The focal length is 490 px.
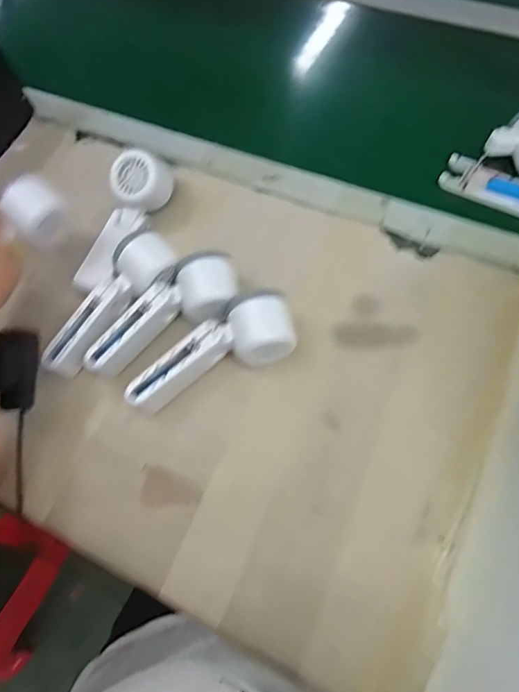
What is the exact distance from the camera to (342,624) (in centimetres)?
38.8

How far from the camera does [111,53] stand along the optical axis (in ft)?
3.73

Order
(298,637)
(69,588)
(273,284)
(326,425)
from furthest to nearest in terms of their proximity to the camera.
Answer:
1. (69,588)
2. (273,284)
3. (326,425)
4. (298,637)

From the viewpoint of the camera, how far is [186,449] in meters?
0.44

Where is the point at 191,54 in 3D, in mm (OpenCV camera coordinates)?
(-185, -786, 1263)

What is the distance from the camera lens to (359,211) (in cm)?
52.7

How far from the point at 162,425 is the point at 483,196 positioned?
41.0cm

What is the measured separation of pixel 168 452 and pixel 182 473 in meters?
0.02

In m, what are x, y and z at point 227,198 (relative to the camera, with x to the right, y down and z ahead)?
(-0.037, -0.164, 0.530)

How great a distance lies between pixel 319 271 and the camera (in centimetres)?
50.4

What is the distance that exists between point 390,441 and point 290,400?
0.09 metres

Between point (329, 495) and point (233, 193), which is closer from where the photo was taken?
point (329, 495)

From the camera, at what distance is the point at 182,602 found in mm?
404

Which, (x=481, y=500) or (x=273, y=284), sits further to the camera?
(x=273, y=284)

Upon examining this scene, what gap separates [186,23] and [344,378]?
45.03 inches

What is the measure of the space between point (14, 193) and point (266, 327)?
267 millimetres

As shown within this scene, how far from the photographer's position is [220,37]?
4.129ft

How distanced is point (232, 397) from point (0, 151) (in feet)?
1.41

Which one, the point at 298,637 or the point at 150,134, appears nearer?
the point at 298,637

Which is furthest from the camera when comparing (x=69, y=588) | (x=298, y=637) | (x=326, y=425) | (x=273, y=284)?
(x=69, y=588)

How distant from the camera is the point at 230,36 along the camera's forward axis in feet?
4.15

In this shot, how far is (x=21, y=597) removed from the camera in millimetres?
881

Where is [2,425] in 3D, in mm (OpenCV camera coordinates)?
(-222, 68, 411)
